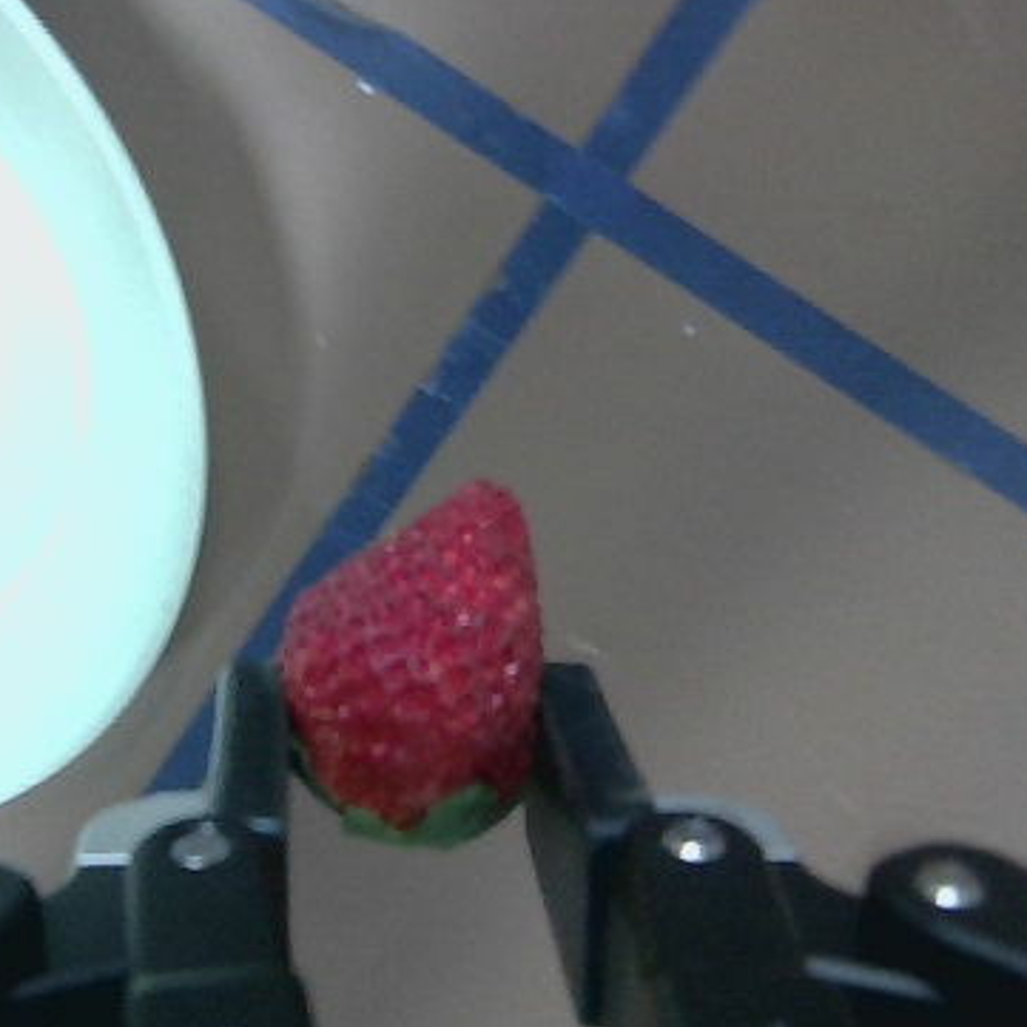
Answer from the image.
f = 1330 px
Question: The strawberry at x=411, y=650 is how far from the camera?
Options: 0.136 metres | 0.075 metres
Answer: 0.136 metres

Question: Not the length, the width: how wide is the strawberry at x=411, y=650?
Answer: 0.028 metres

